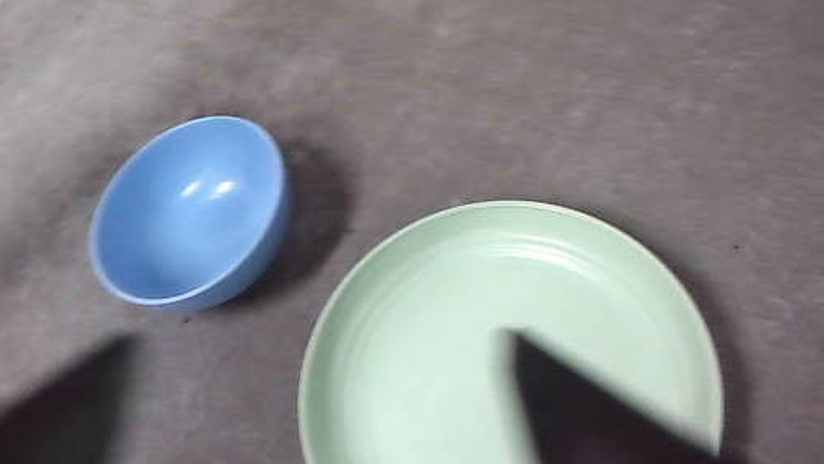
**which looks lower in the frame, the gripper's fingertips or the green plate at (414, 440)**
The green plate at (414, 440) is lower in the frame.

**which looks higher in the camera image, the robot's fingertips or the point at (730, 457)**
The robot's fingertips are higher in the camera image.

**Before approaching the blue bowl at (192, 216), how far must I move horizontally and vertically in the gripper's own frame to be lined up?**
The in-plane displacement from the gripper axis to the blue bowl at (192, 216) amounts to 9 centimetres left and 14 centimetres down.

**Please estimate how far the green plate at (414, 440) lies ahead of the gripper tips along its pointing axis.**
The forward distance from the fingertips along the approach axis to the green plate is 20 centimetres.

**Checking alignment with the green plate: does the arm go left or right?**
With the gripper as reference, the green plate sits to the right.

